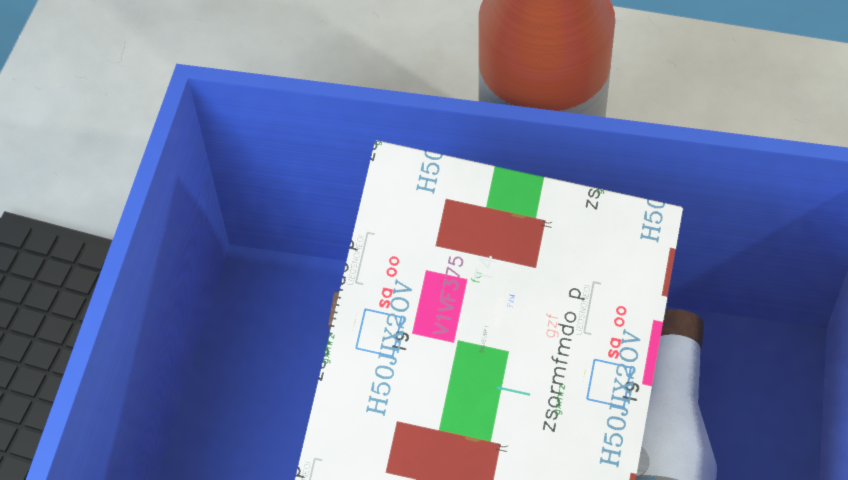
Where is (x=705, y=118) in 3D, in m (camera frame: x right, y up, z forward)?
(0.192, 0.083, 1.040)

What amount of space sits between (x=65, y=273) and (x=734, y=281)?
416mm

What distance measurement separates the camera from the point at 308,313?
960mm

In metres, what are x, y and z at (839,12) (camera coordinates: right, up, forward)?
(0.516, 0.282, 1.897)

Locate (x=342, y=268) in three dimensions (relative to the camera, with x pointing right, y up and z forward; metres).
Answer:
(-0.052, -0.018, 0.978)

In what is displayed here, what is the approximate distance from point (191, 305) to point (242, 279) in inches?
2.37

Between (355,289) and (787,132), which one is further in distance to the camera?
(787,132)

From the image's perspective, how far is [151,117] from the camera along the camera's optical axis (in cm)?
105.7

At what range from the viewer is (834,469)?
835 mm

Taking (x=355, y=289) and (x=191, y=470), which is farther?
(x=191, y=470)

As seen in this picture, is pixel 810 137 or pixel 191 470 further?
pixel 810 137

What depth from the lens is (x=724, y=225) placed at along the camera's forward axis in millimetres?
874

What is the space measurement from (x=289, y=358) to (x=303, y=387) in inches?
0.89

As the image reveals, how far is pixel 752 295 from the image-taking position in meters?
0.927

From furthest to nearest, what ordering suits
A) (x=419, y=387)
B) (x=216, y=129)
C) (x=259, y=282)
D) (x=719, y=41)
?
(x=719, y=41) > (x=259, y=282) > (x=216, y=129) > (x=419, y=387)

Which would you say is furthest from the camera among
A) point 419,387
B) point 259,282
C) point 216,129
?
point 259,282

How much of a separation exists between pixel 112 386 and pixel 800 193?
1.260 ft

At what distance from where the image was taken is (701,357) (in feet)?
3.063

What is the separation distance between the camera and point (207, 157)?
2.998ft

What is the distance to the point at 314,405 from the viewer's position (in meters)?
0.721

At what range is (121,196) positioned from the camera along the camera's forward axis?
1.020m

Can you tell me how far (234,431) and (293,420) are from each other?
36 mm

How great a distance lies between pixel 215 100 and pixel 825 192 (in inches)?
13.48
